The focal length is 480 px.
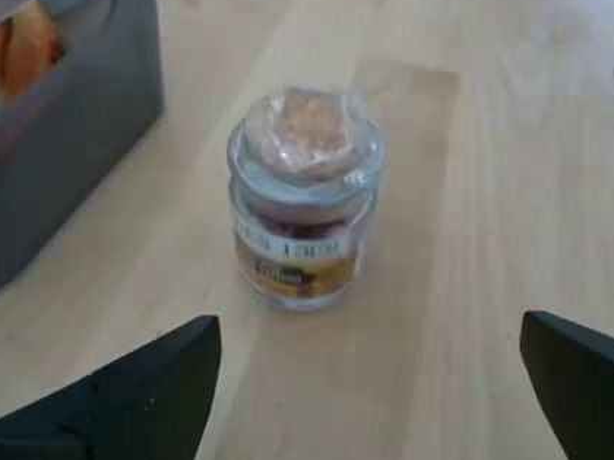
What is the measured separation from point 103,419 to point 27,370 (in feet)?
0.277

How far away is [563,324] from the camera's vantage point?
93 mm

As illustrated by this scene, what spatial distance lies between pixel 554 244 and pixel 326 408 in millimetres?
100

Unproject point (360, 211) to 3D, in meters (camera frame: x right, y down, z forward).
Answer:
(0.013, -0.005, 0.114)

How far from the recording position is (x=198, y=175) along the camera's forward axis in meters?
0.178

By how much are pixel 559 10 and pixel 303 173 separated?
9.95 inches

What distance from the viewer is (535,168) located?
18.7 centimetres

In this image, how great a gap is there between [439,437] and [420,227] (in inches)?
2.83

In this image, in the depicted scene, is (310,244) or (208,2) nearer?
(310,244)

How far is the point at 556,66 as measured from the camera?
235mm

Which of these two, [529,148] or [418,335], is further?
[529,148]

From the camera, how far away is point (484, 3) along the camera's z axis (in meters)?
0.273

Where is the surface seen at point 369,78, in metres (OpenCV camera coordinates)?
(0.029, -0.071, 0.221)

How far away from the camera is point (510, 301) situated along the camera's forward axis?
0.485ft

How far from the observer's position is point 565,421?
0.088 metres

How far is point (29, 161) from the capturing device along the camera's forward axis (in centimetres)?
13.7

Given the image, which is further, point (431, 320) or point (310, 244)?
point (431, 320)

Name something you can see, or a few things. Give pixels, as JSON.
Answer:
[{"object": "small glass jar", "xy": [303, 197]}]
